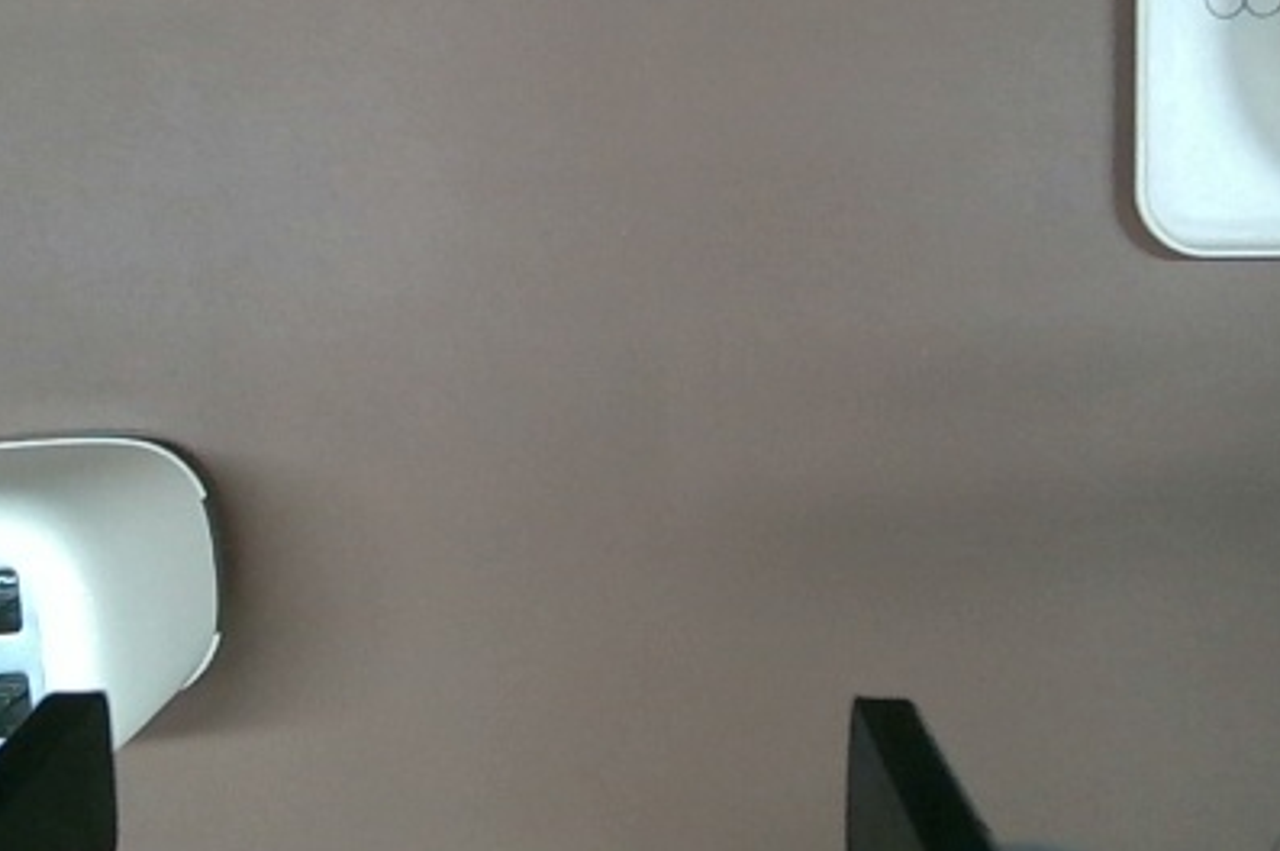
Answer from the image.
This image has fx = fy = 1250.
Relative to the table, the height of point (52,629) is 16.2 centimeters.
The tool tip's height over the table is 48.1 centimeters.
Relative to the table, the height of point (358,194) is 0.0 centimeters.
